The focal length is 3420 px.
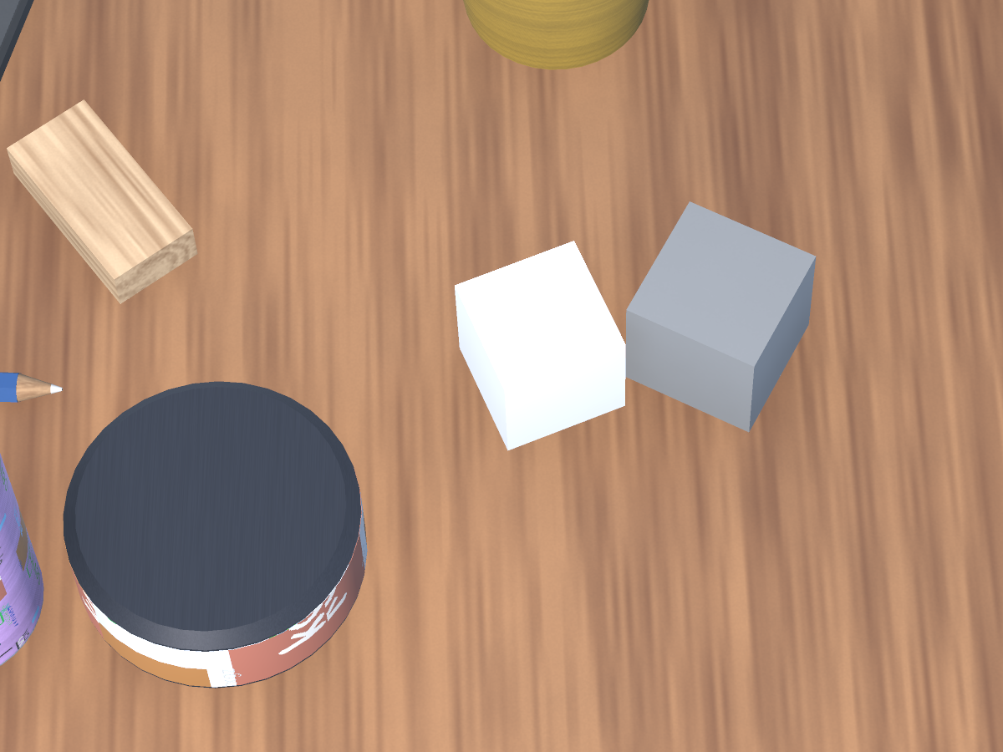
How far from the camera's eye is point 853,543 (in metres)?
0.995

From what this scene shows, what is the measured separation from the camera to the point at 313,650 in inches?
38.46

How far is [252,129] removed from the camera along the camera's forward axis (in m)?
1.069

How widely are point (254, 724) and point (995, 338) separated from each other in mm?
251

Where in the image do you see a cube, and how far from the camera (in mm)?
[541, 345], 986 mm

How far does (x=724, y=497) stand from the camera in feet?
3.293

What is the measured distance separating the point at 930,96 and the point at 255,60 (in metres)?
0.213

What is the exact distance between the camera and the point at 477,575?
994 mm

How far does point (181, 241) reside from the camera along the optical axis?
103.6 centimetres

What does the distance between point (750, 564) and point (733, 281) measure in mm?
83

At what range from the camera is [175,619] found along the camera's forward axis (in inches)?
37.46

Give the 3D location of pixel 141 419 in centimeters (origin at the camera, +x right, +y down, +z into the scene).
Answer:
(-10.3, 1.3, 98.2)

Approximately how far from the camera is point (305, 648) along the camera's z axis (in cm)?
97.2

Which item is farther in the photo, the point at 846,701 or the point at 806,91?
the point at 806,91

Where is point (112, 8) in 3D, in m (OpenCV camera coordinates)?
(-0.124, -0.117, 1.092)

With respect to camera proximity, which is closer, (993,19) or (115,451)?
(115,451)

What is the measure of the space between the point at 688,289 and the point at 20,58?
0.239m

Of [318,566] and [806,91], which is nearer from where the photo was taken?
[318,566]
